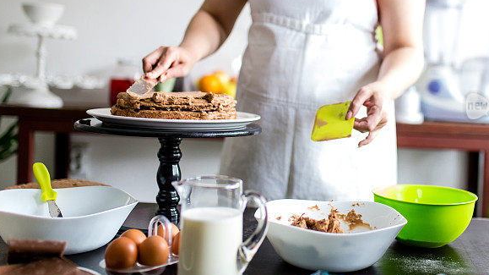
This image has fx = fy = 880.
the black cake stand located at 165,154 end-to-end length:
1.0 feet
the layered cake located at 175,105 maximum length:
0.7 feet
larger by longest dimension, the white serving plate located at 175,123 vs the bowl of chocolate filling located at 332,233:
The white serving plate
